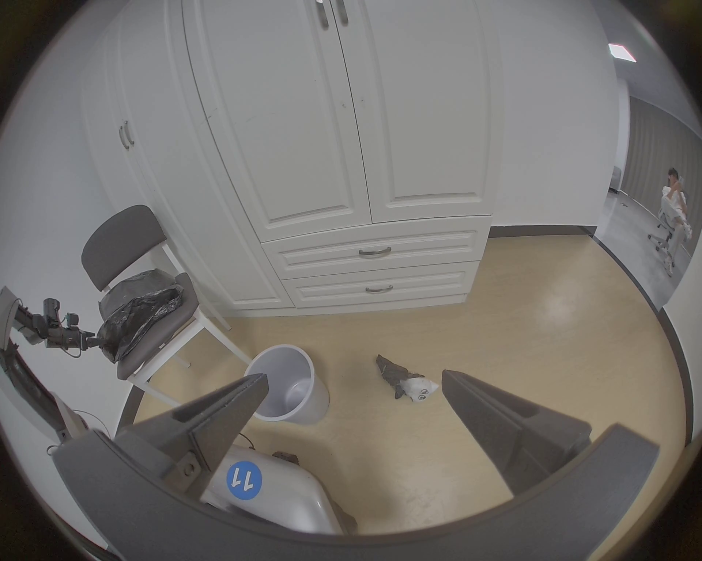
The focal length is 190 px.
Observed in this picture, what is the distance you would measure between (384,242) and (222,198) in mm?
558

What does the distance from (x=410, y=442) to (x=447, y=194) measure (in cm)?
76.7

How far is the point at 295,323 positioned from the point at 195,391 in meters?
0.64

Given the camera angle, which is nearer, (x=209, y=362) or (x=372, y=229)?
(x=372, y=229)

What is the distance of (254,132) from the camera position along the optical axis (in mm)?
386

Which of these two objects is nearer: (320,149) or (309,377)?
(320,149)

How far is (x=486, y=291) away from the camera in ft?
2.72

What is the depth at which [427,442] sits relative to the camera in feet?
1.49

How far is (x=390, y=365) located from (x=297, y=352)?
0.997 feet

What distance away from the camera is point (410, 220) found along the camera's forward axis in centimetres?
55.0

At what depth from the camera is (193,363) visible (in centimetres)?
80.1

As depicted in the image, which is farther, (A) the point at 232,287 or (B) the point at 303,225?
(A) the point at 232,287

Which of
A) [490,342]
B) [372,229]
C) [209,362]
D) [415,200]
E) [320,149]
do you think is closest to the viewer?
[320,149]

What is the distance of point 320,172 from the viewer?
0.47 meters

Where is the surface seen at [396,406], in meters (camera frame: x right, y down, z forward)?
(0.157, 0.427, 0.562)

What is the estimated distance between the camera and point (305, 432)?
1.760 feet

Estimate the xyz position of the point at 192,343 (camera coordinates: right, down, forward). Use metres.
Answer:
(-0.968, 0.377, 0.911)

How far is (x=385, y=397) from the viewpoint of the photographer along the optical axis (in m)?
0.59

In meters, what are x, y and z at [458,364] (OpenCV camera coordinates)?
(0.410, 0.313, 0.619)

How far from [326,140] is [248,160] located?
230mm

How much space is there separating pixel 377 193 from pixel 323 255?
0.923 feet

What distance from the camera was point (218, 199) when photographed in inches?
20.38

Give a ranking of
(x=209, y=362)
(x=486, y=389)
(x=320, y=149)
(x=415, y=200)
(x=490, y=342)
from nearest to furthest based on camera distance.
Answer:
(x=486, y=389)
(x=320, y=149)
(x=415, y=200)
(x=490, y=342)
(x=209, y=362)
